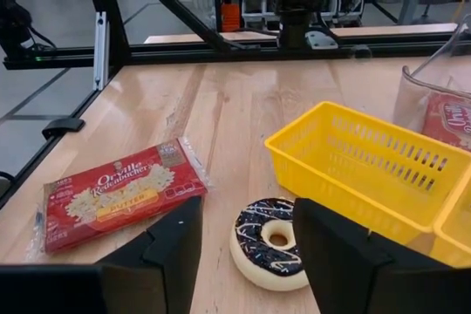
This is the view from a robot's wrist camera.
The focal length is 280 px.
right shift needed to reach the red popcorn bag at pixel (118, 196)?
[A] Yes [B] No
[B]
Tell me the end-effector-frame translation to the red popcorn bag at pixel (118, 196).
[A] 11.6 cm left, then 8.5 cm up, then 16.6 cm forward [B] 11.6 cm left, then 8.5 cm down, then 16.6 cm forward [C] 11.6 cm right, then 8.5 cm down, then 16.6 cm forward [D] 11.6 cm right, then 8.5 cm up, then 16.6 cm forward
[B]
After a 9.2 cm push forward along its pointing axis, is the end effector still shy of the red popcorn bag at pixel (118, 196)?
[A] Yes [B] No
[A]
